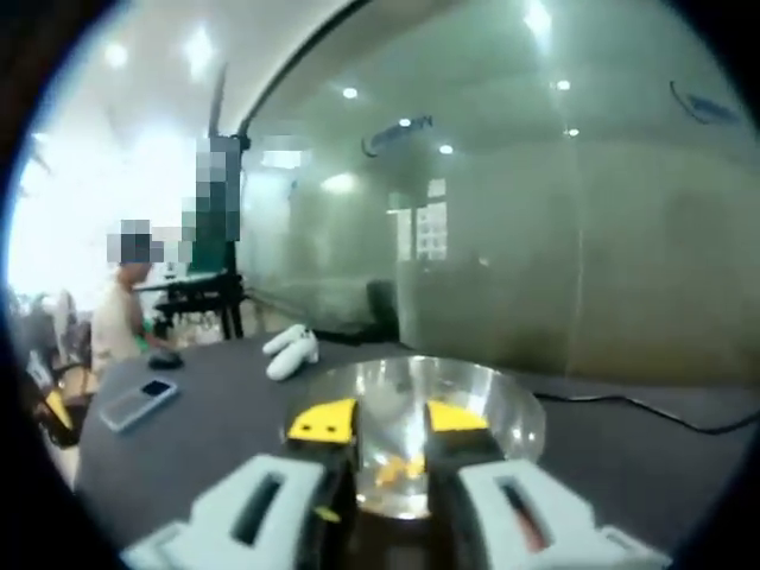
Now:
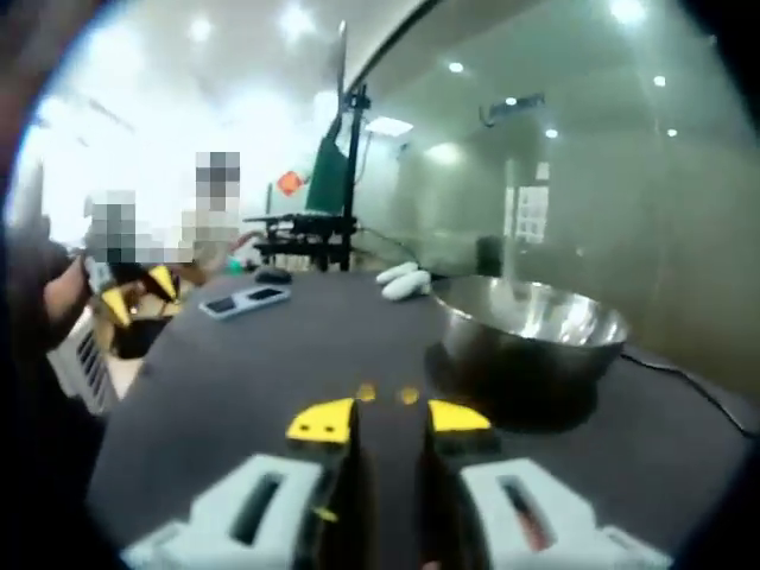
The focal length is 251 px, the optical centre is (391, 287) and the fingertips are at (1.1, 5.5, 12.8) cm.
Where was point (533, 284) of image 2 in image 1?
[418, 365]
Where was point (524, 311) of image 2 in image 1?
[411, 401]
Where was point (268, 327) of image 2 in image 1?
[165, 429]
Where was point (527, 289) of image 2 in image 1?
[411, 376]
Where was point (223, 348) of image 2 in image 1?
[127, 465]
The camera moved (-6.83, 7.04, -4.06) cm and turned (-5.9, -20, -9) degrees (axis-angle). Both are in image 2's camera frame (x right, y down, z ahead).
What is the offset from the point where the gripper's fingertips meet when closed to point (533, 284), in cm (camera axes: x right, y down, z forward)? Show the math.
Same point in image 1: (418, 365)
Lens distortion: large, but it has little effect on this depth
Without the rotation = (418, 365) rotated by (5.9, 20, 9) degrees = (500, 354)
Disparity in y = 354 - 284 = 70 px
Pixels from centre = 354 - 287 = 67 px
Depth = (focal length × move down - pixels from centre × move ahead) / disparity = (251 × 7.04 - 67 × (-4.06)) / 70 = (1767.04 - (-272.02)) / 70 = 2039.06 / 70 = 29.1 cm
Right of the camera ≈ 18.7 cm
Down from the camera ≈ -0.4 cm
From the fingertips = (right, down, depth) - fingertips = (18.7, -0.4, 29.1) - (1.1, 5.5, 12.8) = (17.6, -5.9, 16.3) cm
If I closed now, would that point be between the fingertips? no
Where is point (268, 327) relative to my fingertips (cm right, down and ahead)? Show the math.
Same point in image 1: (165, 429)
Lens distortion: too large to triangulate
Depth by eye ≈ 31.6 cm
Right of the camera ≈ -17.0 cm
Down from the camera ≈ 5.6 cm
From the fingertips = (right, down, depth) - fingertips = (-17.0, 5.6, 31.6) - (1.1, 5.5, 12.8) = (-18.1, 0.1, 18.8) cm
If I closed now, would that point be between the fingertips? no
